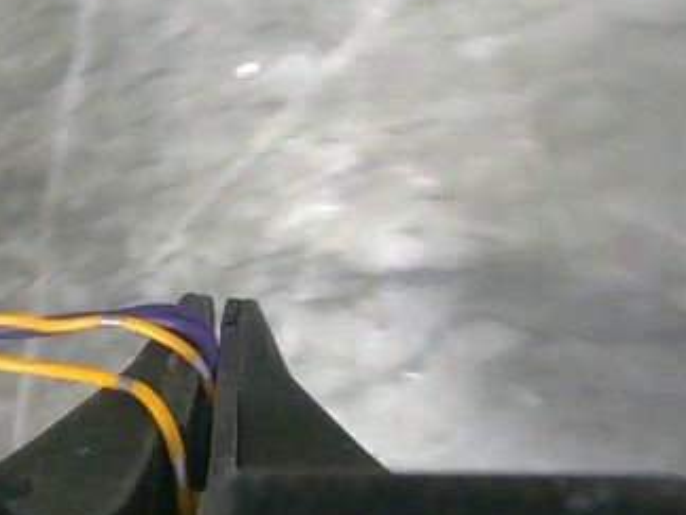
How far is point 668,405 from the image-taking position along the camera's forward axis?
16.8 cm

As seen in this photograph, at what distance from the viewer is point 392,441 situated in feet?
0.629

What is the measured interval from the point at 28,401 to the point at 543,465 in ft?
0.435

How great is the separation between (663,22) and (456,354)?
0.072m

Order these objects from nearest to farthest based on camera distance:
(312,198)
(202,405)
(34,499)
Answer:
(34,499) < (202,405) < (312,198)

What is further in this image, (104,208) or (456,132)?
(104,208)

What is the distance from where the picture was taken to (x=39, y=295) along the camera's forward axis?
23.2 centimetres

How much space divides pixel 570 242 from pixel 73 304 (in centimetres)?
12.2

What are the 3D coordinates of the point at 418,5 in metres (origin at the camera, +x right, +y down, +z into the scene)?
(0.014, -0.050, 0.181)

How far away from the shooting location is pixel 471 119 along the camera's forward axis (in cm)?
17.8

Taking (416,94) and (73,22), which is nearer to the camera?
(416,94)

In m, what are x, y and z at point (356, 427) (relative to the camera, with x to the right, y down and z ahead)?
(0.002, 0.035, 0.195)

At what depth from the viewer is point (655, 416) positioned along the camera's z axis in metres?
0.169

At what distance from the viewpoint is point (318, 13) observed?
0.190 meters

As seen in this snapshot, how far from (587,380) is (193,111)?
0.101 metres

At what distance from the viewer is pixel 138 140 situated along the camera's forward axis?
0.698 ft

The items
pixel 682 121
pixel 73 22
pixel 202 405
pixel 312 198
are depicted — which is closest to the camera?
pixel 202 405

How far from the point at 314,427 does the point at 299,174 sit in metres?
0.110

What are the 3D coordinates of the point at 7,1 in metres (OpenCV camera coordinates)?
(-0.087, -0.066, 0.227)

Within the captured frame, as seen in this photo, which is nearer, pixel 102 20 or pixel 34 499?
pixel 34 499

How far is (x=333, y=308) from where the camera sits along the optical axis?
0.195 m

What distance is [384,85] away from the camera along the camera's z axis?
0.607 ft

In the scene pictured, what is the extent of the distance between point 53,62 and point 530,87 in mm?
119
